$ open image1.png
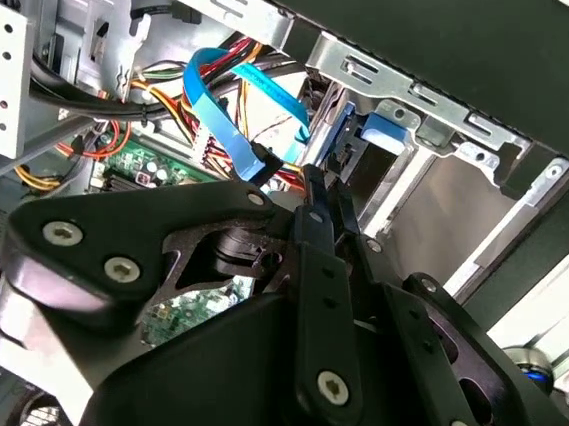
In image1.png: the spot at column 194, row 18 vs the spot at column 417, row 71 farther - the spot at column 194, row 18
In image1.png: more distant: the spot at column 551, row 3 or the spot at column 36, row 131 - the spot at column 36, row 131
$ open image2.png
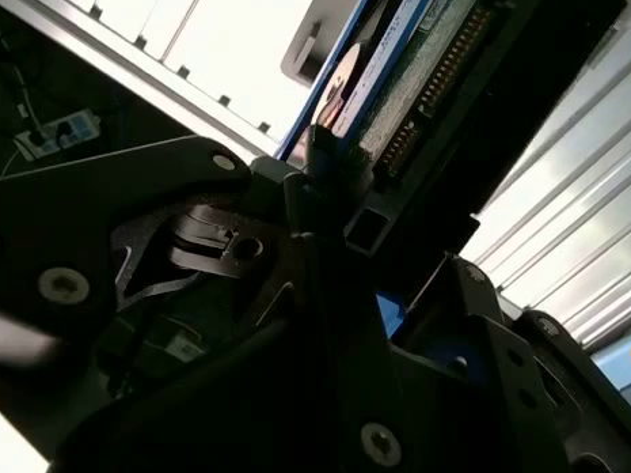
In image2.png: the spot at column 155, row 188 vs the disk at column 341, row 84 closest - the spot at column 155, row 188
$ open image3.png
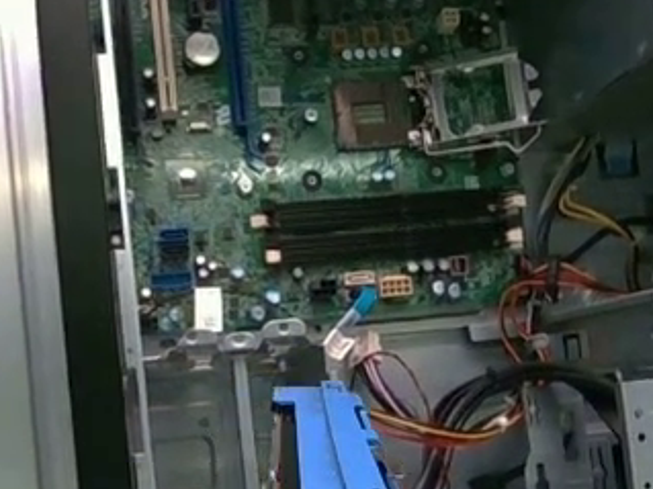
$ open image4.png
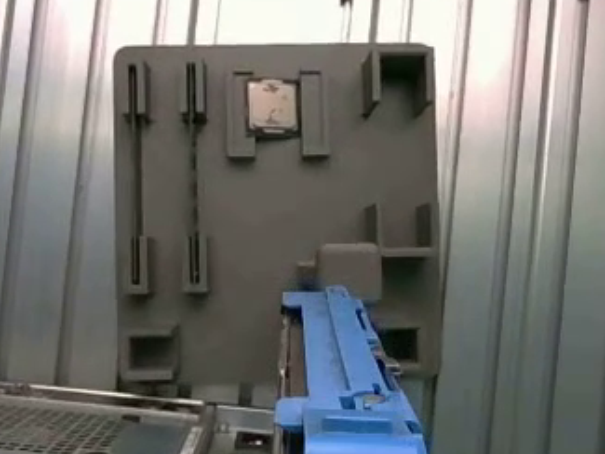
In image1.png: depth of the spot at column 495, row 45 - 0.12 meters
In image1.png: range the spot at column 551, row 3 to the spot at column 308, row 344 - 0.12 meters
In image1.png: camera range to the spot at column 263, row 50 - 0.22 meters
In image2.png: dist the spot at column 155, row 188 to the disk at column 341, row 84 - 0.12 meters
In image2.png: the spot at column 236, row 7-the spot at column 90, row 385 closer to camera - the spot at column 90, row 385
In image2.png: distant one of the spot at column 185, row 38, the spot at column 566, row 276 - the spot at column 566, row 276
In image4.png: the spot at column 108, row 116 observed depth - 0.48 meters
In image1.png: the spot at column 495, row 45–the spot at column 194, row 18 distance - 0.22 meters
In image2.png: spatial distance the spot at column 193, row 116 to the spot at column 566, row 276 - 0.38 meters
